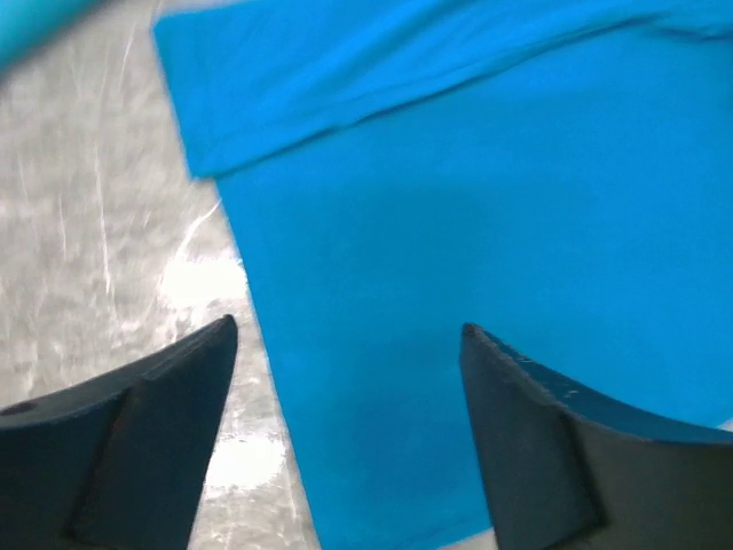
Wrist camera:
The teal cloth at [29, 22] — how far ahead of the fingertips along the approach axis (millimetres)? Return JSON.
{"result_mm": 187}
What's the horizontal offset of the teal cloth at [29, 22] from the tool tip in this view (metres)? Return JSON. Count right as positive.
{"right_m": -0.186}
